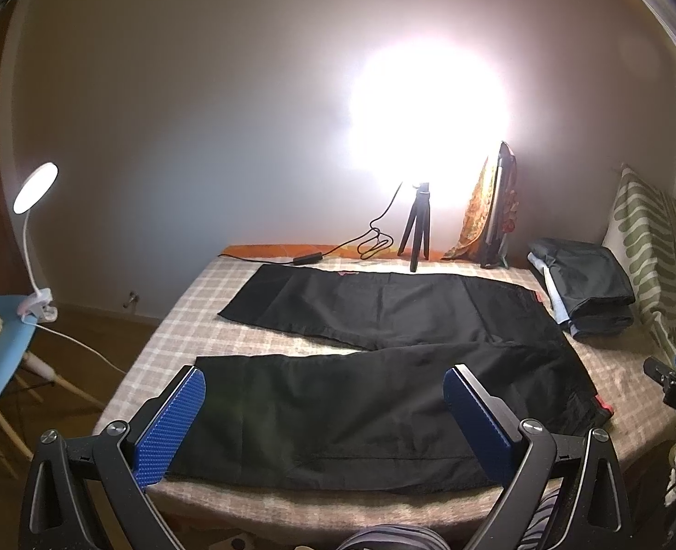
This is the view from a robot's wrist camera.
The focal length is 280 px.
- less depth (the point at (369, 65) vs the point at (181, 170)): The point at (369, 65).
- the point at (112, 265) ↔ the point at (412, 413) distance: 106.7 cm.
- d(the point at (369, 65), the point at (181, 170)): 53.7 cm.
